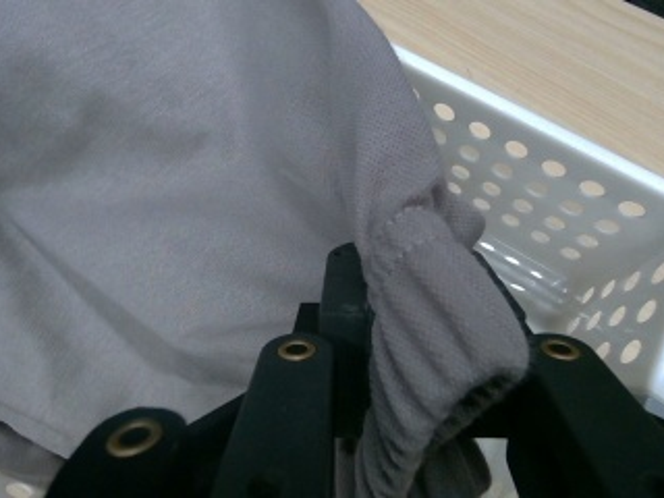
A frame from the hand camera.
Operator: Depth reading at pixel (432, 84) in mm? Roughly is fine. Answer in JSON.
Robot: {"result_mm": 161}
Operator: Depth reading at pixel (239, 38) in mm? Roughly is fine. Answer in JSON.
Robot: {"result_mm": 161}
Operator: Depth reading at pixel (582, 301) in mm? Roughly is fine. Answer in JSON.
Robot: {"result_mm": 195}
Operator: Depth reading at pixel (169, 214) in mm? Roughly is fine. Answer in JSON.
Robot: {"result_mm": 170}
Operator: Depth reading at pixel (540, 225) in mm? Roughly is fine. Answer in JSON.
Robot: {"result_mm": 190}
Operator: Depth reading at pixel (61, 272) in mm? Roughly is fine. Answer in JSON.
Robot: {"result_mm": 175}
